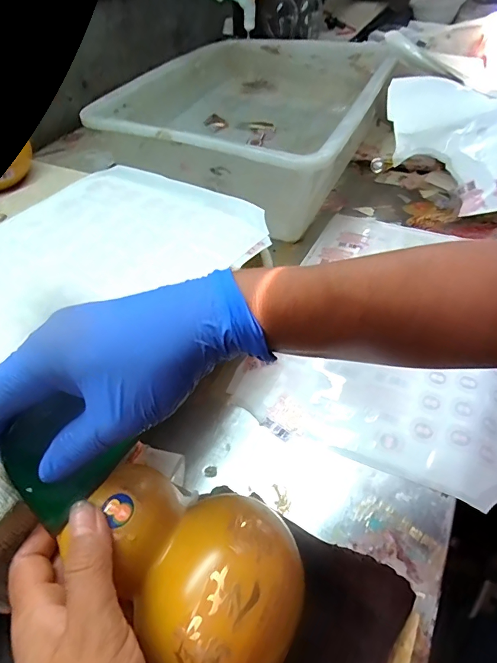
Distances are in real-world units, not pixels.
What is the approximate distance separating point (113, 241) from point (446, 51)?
871 millimetres

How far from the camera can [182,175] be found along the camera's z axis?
0.587 meters

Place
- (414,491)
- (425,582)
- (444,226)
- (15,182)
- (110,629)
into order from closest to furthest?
(110,629) < (425,582) < (414,491) < (15,182) < (444,226)

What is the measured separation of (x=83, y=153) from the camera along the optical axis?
837 mm

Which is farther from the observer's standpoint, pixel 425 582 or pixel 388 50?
pixel 388 50

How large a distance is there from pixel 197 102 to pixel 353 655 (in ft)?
2.568

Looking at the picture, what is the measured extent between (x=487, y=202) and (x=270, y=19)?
2.387 ft

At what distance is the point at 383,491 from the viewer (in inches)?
14.40

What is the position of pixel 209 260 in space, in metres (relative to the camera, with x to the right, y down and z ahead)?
(-0.038, -0.068, 0.401)

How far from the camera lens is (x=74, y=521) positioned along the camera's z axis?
207mm

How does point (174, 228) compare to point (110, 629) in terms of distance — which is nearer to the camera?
point (110, 629)

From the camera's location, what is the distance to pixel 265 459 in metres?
0.400

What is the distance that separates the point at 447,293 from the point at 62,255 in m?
0.343

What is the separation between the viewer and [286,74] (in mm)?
789

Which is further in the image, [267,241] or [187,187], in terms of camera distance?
[187,187]

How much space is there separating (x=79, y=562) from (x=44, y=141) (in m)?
0.877

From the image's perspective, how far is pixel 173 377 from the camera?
18.4 centimetres

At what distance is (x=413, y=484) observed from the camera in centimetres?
36.7

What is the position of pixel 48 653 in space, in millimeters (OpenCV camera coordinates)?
(-85, 136, 176)

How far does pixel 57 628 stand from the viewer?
0.184m

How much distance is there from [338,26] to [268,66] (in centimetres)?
63.8

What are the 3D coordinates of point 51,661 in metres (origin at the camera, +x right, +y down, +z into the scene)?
(-0.082, 0.136, 0.172)

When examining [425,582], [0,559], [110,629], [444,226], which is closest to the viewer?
[110,629]
